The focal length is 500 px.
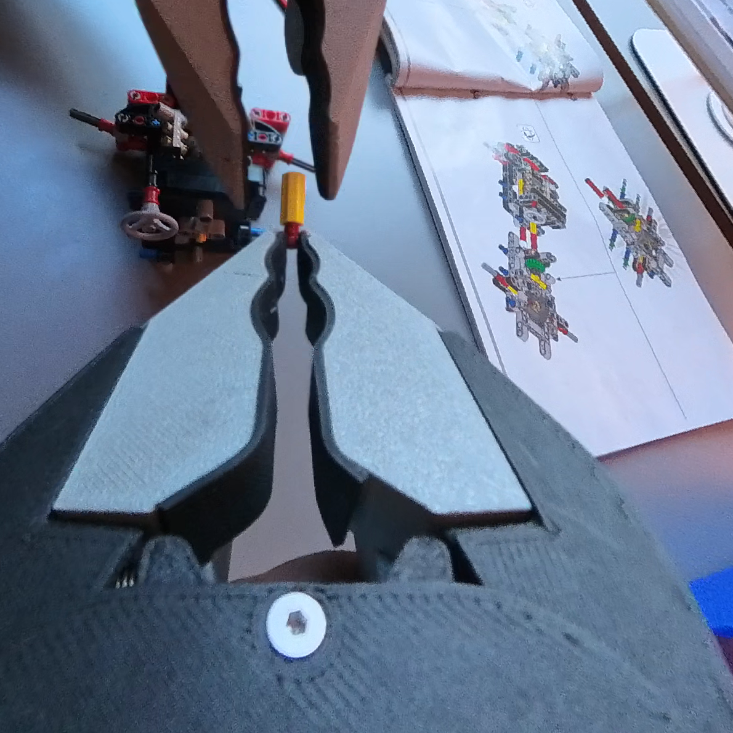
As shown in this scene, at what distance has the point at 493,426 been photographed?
3.26 inches

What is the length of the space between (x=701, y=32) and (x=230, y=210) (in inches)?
14.66

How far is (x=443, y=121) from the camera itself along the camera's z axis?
0.333 m

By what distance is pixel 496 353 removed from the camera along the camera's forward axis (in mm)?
300

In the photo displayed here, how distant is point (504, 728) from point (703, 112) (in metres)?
0.569

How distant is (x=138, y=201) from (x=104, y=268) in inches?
1.56

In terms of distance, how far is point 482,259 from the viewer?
1.031ft

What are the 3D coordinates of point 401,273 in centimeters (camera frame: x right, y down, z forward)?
(2.0, -5.8, 29.4)

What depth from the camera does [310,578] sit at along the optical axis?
0.233 metres

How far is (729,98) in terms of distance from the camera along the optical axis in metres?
0.369

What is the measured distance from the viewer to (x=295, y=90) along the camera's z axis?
0.296 metres

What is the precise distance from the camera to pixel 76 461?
68mm

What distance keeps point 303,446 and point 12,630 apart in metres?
0.191

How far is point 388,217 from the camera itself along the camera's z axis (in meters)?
0.300

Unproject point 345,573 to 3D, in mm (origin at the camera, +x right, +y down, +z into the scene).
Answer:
(-12, 87, 239)

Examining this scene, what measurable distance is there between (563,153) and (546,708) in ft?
1.291

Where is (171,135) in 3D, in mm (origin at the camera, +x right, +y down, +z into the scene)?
(-95, -114, 217)
